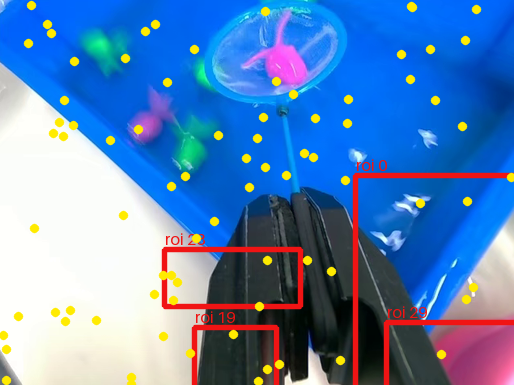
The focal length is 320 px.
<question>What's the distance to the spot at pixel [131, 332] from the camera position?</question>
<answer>20.2 cm</answer>
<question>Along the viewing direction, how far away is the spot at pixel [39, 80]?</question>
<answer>18.8 cm</answer>
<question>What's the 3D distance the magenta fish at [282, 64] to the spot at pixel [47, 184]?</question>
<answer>21.2 cm</answer>
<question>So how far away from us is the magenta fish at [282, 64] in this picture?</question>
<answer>16.7 cm</answer>
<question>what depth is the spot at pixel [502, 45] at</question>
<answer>17.2 cm</answer>
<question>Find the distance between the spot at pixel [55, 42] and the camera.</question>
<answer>22.5 cm</answer>
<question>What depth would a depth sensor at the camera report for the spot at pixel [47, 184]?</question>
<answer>25.4 cm</answer>
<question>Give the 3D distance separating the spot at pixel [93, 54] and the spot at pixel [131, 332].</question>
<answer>20.4 cm</answer>
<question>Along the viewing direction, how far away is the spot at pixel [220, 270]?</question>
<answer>6.3 cm</answer>
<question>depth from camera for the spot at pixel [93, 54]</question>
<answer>23.9 cm</answer>
